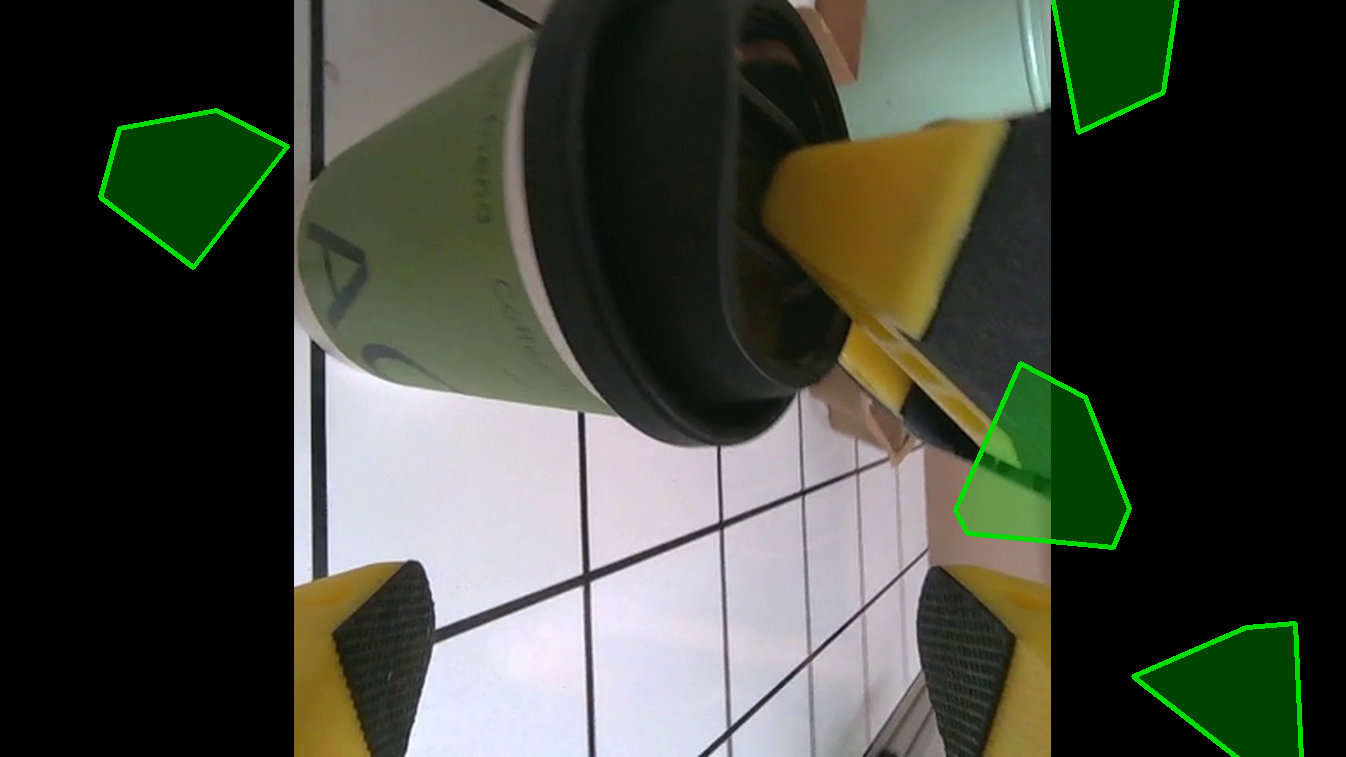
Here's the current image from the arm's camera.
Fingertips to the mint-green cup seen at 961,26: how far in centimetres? 36.2
